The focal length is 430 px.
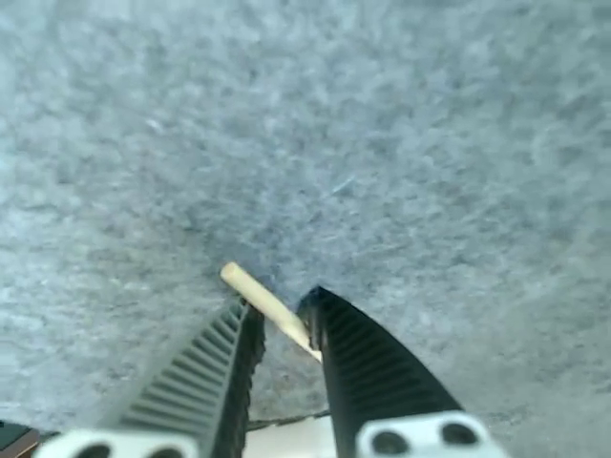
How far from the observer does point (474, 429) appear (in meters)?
0.07

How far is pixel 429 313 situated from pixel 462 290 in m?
0.01

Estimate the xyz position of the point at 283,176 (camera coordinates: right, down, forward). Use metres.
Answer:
(-0.004, -0.011, 0.087)

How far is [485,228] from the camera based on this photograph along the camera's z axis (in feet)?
0.34

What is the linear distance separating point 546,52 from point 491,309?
8.3 cm

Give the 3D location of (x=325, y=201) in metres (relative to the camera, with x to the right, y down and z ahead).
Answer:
(0.005, -0.006, 0.092)

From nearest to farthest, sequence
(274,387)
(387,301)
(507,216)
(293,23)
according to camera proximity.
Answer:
(293,23)
(507,216)
(387,301)
(274,387)

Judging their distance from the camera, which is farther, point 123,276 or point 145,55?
point 123,276

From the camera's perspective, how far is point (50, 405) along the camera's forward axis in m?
0.15

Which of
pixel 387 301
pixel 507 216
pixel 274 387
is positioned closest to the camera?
pixel 507 216

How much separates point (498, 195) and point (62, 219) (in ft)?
0.31

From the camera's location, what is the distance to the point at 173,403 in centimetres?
8.4

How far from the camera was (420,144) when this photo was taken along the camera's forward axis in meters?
0.08

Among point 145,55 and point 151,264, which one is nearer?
point 145,55

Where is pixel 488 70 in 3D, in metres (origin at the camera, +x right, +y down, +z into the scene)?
(0.032, -0.028, 0.074)

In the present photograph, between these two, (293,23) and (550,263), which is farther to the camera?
(550,263)

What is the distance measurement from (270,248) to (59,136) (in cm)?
4.9

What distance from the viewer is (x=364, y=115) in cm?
7.8

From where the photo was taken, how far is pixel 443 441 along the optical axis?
73 millimetres

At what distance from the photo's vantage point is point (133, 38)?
0.07 meters

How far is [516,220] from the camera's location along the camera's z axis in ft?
0.34

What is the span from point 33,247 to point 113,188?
0.03 metres

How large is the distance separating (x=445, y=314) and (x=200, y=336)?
75 mm
